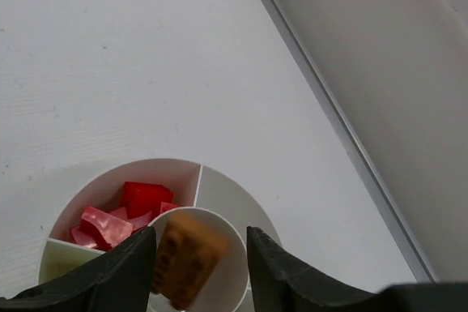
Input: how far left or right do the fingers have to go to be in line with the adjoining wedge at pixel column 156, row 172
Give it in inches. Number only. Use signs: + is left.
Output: 1.2
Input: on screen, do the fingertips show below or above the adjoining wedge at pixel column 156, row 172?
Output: below
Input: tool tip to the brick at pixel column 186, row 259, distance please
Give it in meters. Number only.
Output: 0.024
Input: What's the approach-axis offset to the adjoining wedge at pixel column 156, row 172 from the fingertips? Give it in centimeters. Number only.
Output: 6.5
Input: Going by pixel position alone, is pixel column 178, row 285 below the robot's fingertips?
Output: yes
